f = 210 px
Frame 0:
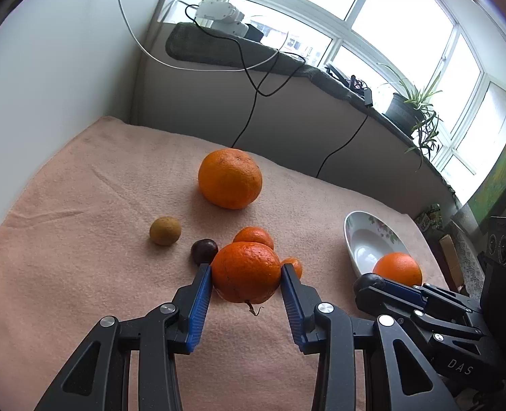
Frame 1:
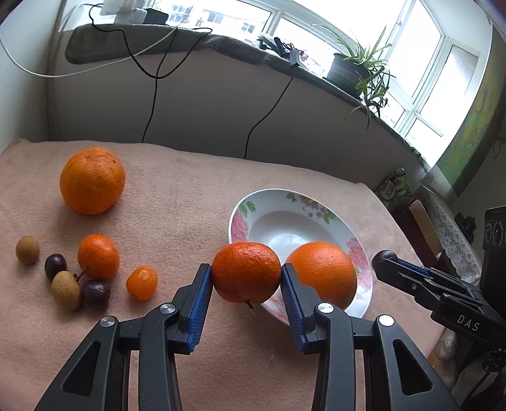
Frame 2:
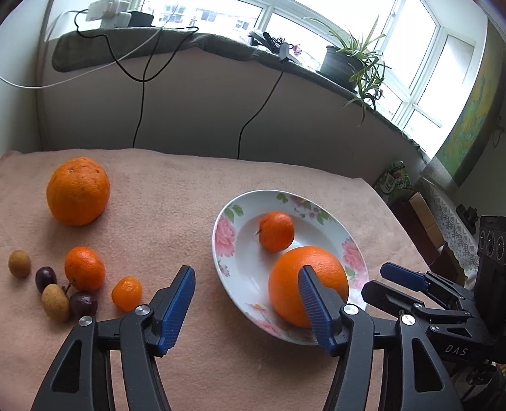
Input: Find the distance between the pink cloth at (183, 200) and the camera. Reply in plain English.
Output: In this image, the depth of the pink cloth at (183, 200) is roughly 230 millimeters.
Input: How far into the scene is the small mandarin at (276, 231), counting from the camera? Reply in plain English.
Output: The image puts the small mandarin at (276, 231) at a depth of 195 millimeters.
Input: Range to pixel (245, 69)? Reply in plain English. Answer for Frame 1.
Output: Pixel (245, 69) is at a depth of 355 millimeters.
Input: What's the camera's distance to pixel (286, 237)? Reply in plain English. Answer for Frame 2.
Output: By my estimate, pixel (286, 237) is 199 millimeters from the camera.
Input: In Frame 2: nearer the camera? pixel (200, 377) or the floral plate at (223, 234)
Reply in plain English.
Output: From the camera's viewpoint, the closer of pixel (200, 377) and the floral plate at (223, 234) is pixel (200, 377).
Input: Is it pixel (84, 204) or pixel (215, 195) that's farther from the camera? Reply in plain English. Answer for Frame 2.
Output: Given pixel (84, 204) and pixel (215, 195), the farther one from the lens is pixel (215, 195).
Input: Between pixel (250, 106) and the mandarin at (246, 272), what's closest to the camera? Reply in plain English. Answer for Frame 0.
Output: Of the mandarin at (246, 272) and pixel (250, 106), the one nearer the lens is the mandarin at (246, 272).
